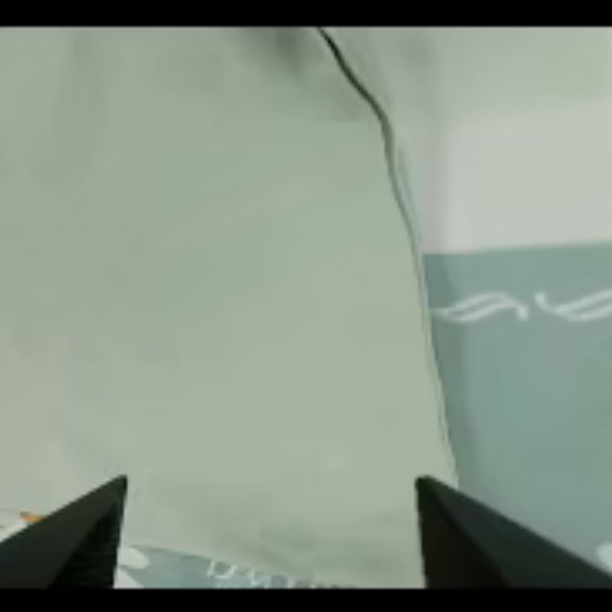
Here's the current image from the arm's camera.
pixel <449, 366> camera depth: 26.4 cm
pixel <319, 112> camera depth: 24.7 cm
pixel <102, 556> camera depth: 16.8 cm
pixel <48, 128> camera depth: 29.8 cm
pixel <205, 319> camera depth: 30.3 cm
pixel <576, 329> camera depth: 24.0 cm
